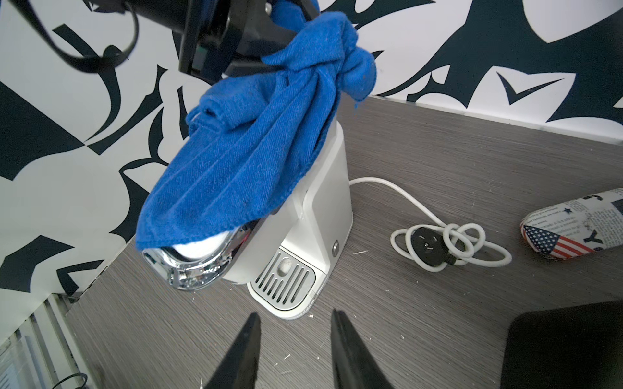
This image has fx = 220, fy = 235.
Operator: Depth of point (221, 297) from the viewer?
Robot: 0.361 meters
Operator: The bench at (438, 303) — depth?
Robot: 0.286 meters
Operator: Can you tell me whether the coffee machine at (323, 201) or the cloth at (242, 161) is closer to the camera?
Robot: the cloth
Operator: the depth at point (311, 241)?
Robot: 0.266 meters
